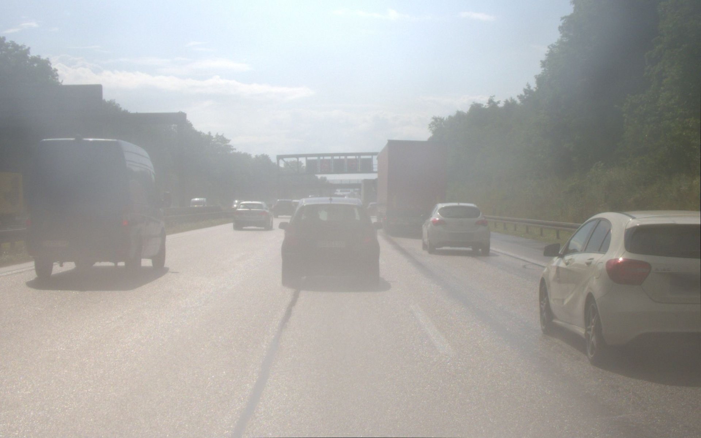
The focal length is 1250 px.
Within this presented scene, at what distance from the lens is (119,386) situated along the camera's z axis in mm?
10237

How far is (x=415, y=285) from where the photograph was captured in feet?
73.4

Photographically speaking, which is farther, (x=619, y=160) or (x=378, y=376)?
(x=619, y=160)

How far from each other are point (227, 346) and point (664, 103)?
50579mm

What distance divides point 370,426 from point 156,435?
1473 mm

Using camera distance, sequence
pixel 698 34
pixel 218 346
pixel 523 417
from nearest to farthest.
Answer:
pixel 523 417 → pixel 218 346 → pixel 698 34

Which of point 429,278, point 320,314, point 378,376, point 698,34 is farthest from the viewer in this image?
point 698,34

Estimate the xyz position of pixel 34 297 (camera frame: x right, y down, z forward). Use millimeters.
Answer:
(-4788, 1258, 19102)

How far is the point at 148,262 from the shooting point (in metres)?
23.7

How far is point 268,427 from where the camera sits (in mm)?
8573

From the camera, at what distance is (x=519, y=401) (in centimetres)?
976

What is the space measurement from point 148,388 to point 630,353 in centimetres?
404

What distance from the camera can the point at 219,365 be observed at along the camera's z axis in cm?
1164

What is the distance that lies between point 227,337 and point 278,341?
0.60m

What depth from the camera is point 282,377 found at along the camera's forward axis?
429 inches

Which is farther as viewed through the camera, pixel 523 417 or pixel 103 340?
pixel 103 340

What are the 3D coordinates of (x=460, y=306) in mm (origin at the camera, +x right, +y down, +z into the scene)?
(1641, 1333, 18213)

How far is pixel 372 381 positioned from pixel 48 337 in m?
4.79

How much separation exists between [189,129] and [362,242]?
2168 inches

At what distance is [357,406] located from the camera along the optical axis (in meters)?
9.46

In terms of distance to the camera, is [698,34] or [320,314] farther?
[698,34]

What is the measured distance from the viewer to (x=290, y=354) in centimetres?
1225

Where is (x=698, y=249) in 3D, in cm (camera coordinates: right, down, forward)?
(294, 29, 1052)
